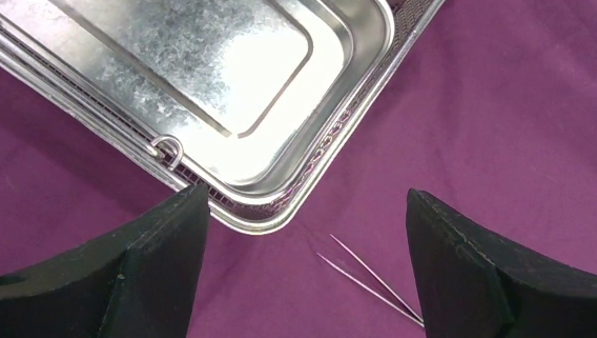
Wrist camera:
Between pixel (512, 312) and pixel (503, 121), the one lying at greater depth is pixel (503, 121).
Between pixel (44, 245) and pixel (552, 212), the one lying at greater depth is pixel (552, 212).
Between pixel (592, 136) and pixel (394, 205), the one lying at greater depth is pixel (592, 136).
